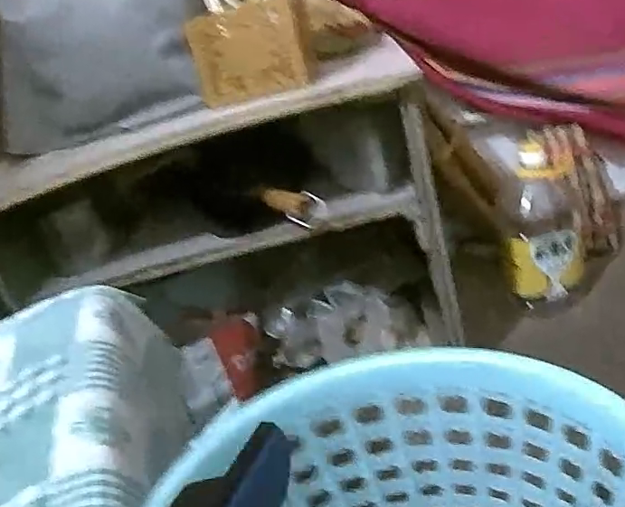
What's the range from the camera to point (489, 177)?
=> 1.067m
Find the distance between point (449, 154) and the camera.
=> 1.004m
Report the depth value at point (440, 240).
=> 0.794m
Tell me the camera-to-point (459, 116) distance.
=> 1.118m
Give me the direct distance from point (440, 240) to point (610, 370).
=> 0.397m
